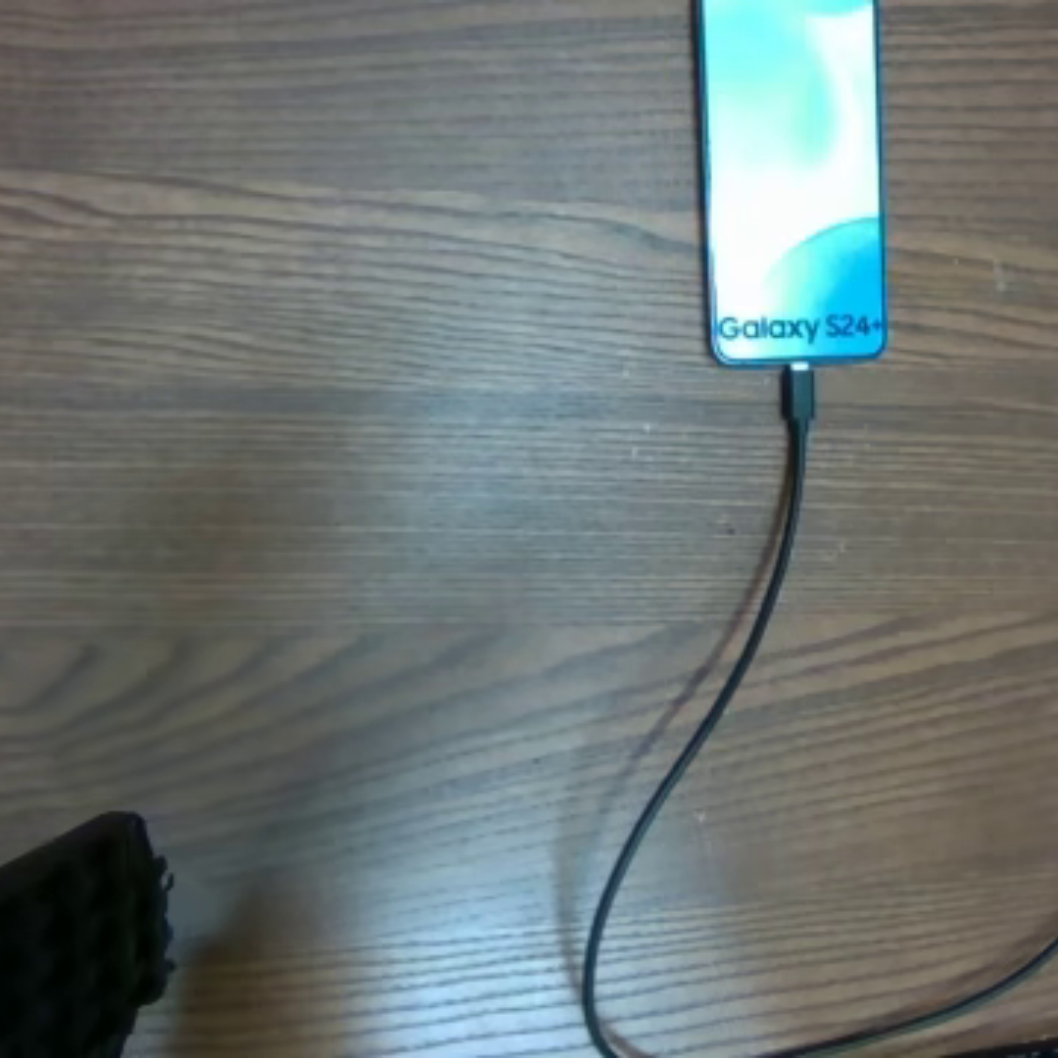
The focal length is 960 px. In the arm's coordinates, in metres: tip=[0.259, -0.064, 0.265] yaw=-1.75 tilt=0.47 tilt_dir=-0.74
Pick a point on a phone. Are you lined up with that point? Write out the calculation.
Phone: at (789, 48)
Going straight down, the gripper lands at: (428, 575)
Offset right in the picture ≈ 0.139 m
Offset up in the picture ≈ 0.205 m
Picture right, in the arm's axes = (cos(yaw), sin(yaw)) = (cos(-1.75), sin(-1.75)) = (-0.178, -0.984)
Picture up, in the arm's axes = (-sin(yaw), cos(yaw)) = (0.984, -0.178)
Move = offset right × picture right + offset up × picture up = 0.139 × (-0.178, -0.984) + 0.205 × (0.984, -0.178) = (0.177, -0.173) m
Target = tip + move = (0.259, -0.064) + (0.177, -0.173) = (0.436, -0.237) m
Distance to move = √(0.177² + (-0.173)²) = 0.248 m
Lined up (within 0.02 m)? 0.248 ≥ 0.02, so no
